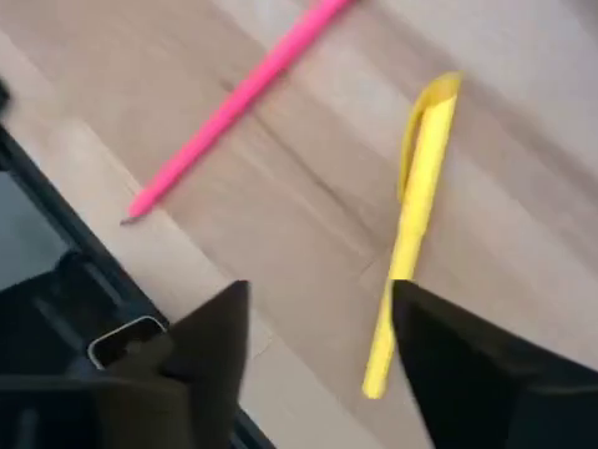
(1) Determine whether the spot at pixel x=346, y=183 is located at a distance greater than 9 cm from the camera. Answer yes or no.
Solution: yes
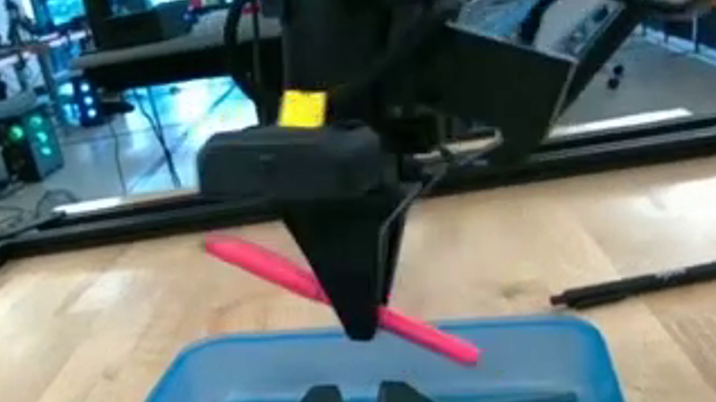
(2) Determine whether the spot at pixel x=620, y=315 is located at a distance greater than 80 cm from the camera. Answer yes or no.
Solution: no
